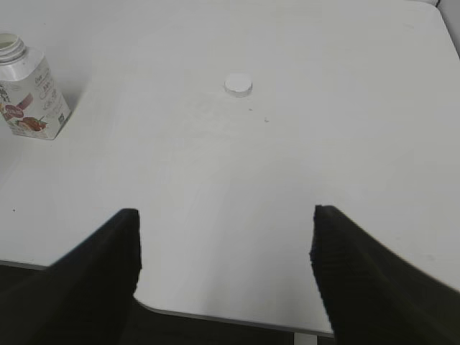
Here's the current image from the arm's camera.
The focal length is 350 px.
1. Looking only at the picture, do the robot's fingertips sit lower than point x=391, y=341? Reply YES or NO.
NO.
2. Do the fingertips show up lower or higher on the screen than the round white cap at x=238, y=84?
Lower.
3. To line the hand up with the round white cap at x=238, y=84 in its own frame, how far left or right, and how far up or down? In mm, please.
Right by 23 millimeters and down by 37 millimeters.
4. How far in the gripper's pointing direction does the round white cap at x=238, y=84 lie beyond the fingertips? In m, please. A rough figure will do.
0.40 meters.
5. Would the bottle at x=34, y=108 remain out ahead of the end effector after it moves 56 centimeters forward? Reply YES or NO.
NO.
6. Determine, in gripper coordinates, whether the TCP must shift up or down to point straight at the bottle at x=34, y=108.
Down.
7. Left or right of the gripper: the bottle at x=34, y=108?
Left.
